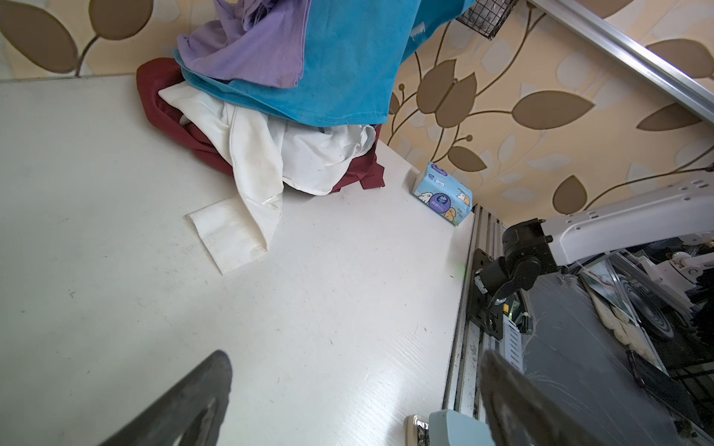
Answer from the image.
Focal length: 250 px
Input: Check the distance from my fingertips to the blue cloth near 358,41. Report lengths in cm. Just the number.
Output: 34.7
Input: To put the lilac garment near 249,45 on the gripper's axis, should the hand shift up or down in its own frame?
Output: up
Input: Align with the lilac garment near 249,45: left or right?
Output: left
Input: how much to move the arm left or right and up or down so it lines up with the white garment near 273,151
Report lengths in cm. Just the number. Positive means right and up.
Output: -11.5, 1.1
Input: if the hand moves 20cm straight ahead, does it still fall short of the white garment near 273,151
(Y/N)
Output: Y
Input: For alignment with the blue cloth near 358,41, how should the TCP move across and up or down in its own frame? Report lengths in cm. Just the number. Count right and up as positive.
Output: 0.8, 13.8
